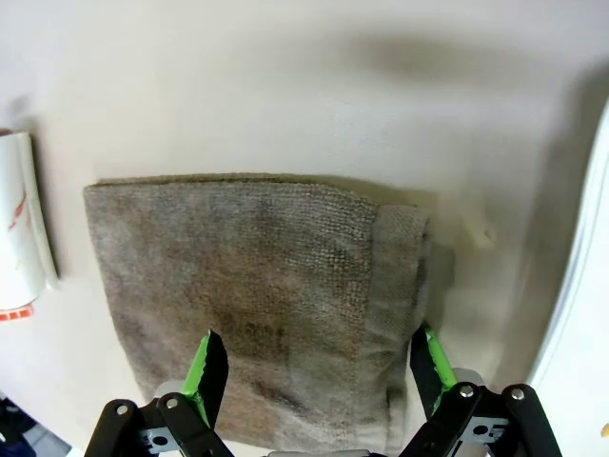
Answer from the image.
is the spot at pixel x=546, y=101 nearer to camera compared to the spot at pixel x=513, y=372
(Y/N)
Y.
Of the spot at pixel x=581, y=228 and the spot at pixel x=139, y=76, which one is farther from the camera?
spot at pixel x=139, y=76
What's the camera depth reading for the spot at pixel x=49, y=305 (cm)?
22
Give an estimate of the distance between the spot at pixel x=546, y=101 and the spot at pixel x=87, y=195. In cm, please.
21
